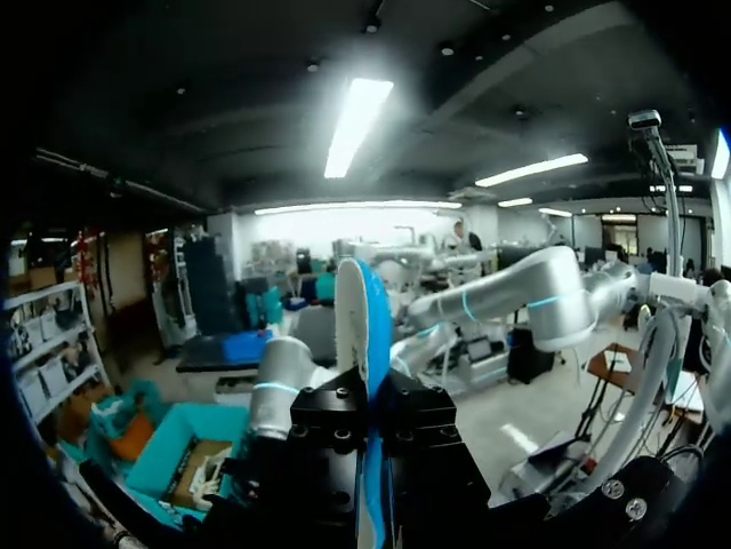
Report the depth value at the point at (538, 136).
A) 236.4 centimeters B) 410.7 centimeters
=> A
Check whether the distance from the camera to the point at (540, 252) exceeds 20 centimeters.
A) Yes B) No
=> A
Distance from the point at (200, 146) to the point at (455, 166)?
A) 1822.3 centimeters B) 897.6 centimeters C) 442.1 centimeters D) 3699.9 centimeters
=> C
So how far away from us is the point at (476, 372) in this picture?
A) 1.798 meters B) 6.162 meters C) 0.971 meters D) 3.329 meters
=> A
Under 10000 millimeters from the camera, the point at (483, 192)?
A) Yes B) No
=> A
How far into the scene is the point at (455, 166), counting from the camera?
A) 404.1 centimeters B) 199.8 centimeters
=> A
